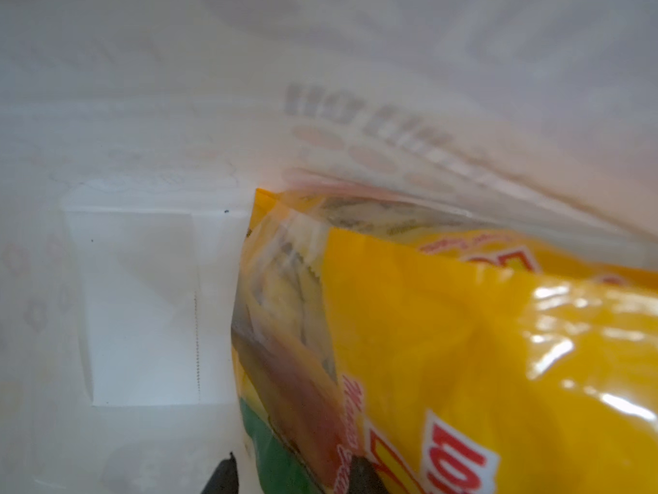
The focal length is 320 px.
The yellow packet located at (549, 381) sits 6.9 cm from the gripper's fingertips.
